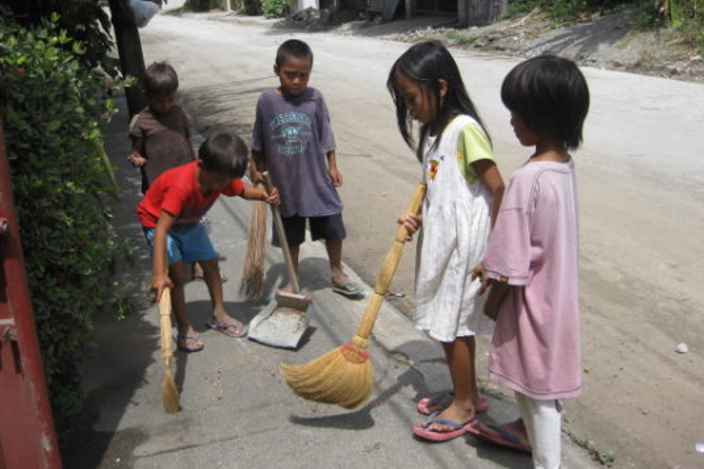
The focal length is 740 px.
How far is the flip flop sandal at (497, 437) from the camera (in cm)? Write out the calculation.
Opposite edges: (469, 433), (526, 431)
Real size ≈ 21.2 cm
Apparent size = √((526 − 469)² + (433 − 431)²) = 57 px
Distance = focal length × real size ÷ apparent size = 740 × 21.2 ÷ 57 = 275.2 cm
